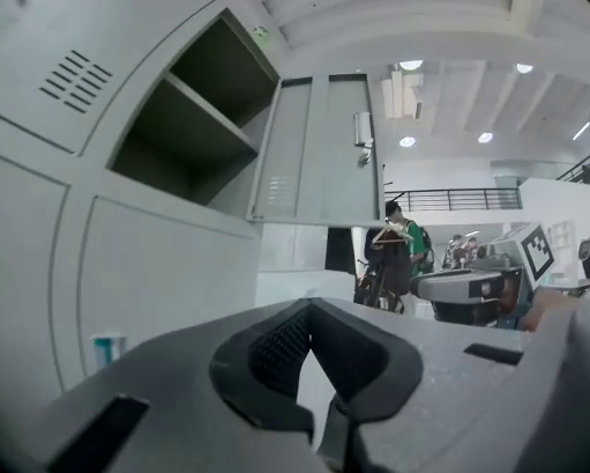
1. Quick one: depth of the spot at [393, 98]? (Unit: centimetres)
About 333.4 cm
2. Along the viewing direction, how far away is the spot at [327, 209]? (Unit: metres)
About 0.313 m
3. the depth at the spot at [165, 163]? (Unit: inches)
About 18.6 in
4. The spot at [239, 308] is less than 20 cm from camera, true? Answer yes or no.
No
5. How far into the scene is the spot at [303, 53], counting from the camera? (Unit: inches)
About 35.3 in
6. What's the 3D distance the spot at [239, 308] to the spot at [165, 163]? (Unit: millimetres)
About 508 mm
